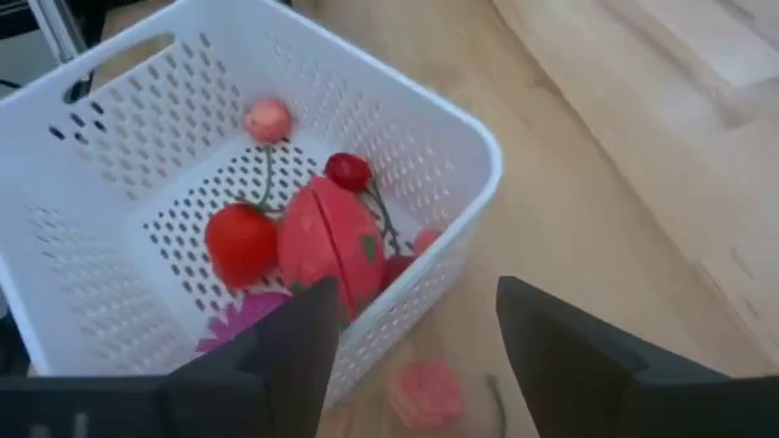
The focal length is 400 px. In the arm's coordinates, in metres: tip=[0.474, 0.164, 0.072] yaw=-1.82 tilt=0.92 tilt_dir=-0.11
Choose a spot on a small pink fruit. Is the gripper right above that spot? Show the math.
Small pink fruit: pixel (269, 119)
Going straight down, the gripper lands at: (443, 354)
Offset right in the picture ≈ -0.094 m
Offset up in the picture ≈ 0.138 m
Picture right, in the arm's axes = (cos(yaw), sin(yaw)) = (cos(-1.82), sin(-1.82)) = (-0.247, -0.969)
Picture up, in the arm's axes = (-sin(yaw), cos(yaw)) = (0.969, -0.247)
Move = offset right × picture right + offset up × picture up = -0.094 × (-0.247, -0.969) + 0.138 × (0.969, -0.247) = (0.157, 0.057) m
Goal = tip + move = (0.474, 0.164) + (0.157, 0.057) = (0.631, 0.221) m
Distance to move = √(0.157² + 0.057²) = 0.167 m
Lined up (within 0.02 m)? 0.167 ≥ 0.02, so no
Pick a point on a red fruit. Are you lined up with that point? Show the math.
Red fruit: pixel (239, 229)
Going straight down, the gripper lands at: (443, 354)
Offset right in the picture ≈ -0.089 m
Offset up in the picture ≈ 0.052 m
Picture right, in the arm's axes = (cos(yaw), sin(yaw)) = (cos(-1.82), sin(-1.82)) = (-0.247, -0.969)
Picture up, in the arm's axes = (-sin(yaw), cos(yaw)) = (0.969, -0.247)
Move = offset right × picture right + offset up × picture up = -0.089 × (-0.247, -0.969) + 0.052 × (0.969, -0.247) = (0.072, 0.073) m
Goal = tip + move = (0.474, 0.164) + (0.072, 0.073) = (0.546, 0.237) m
Distance to move = √(0.072² + 0.073²) = 0.103 m
Lined up (within 0.02 m)? 0.103 ≥ 0.02, so no
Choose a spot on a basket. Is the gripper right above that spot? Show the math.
Basket: pixel (128, 159)
Going straight down, the gripper lands at: (443, 354)
Offset right in the picture ≈ -0.166 m
Offset up in the picture ≈ 0.103 m
Picture right, in the arm's axes = (cos(yaw), sin(yaw)) = (cos(-1.82), sin(-1.82)) = (-0.247, -0.969)
Picture up, in the arm's axes = (-sin(yaw), cos(yaw)) = (0.969, -0.247)
Move = offset right × picture right + offset up × picture up = -0.166 × (-0.247, -0.969) + 0.103 × (0.969, -0.247) = (0.141, 0.135) m
Goal = tip + move = (0.474, 0.164) + (0.141, 0.135) = (0.615, 0.299) m
Distance to move = √(0.141² + 0.135²) = 0.195 m
Lined up (within 0.02 m)? 0.195 ≥ 0.02, so no
